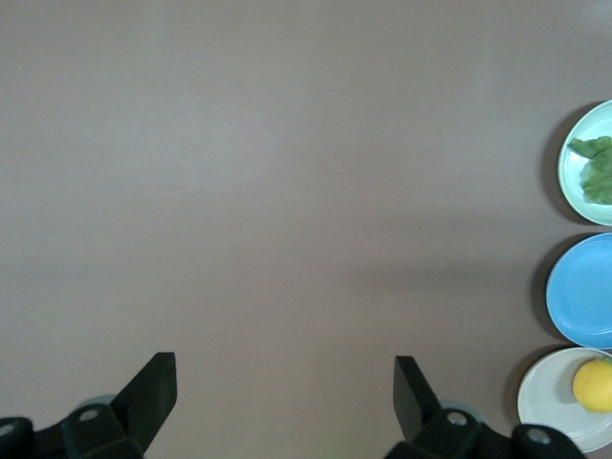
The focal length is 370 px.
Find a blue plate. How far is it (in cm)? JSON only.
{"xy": [579, 291], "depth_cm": 61.9}
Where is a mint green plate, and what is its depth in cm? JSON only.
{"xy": [594, 124], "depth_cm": 57.8}
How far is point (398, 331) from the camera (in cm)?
64.6
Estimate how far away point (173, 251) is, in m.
0.632
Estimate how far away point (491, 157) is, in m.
0.598
